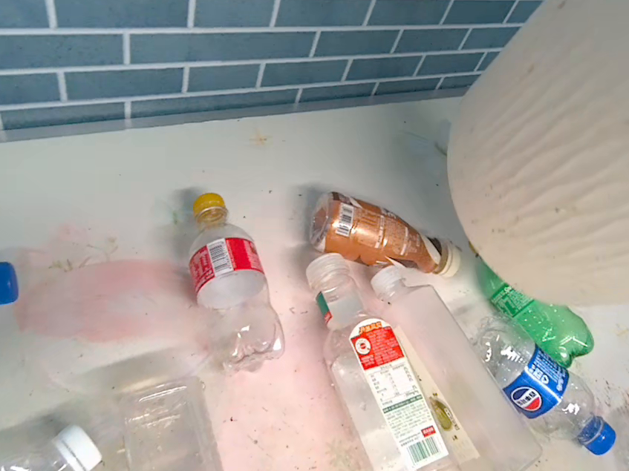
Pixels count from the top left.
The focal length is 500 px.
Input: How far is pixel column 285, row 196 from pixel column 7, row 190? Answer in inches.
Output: 10.5
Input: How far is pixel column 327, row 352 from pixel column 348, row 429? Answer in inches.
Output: 2.6
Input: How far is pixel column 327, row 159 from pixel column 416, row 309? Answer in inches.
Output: 9.1
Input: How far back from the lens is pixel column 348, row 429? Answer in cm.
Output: 43.8
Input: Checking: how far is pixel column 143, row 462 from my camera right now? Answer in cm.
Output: 37.1
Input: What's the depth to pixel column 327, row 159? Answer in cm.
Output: 61.3
